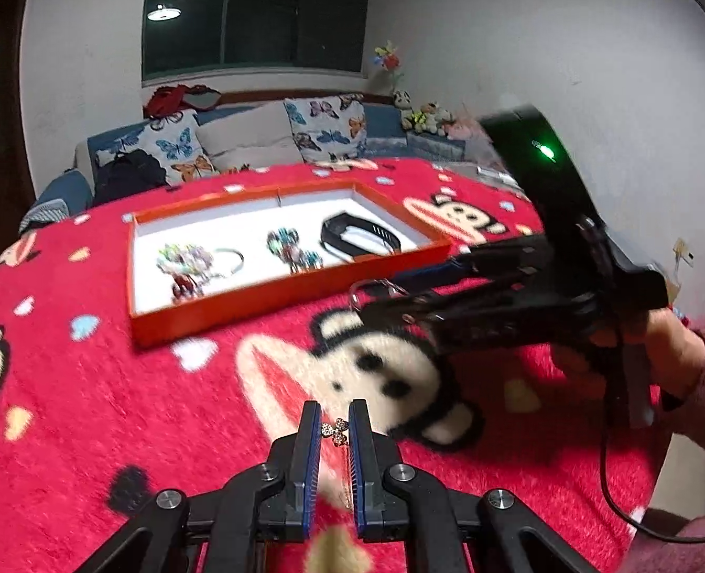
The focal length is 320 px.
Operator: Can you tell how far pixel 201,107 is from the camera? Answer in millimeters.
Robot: It's about 1583 mm away.
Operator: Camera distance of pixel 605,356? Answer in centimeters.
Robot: About 14.7 cm.
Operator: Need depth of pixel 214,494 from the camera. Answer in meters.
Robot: Somewhere near 0.065 m.
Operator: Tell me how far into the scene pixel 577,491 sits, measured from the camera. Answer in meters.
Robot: That's 0.137 m.
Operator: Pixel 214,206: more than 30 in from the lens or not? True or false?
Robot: False.
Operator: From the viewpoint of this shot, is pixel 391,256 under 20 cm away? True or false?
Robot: False.
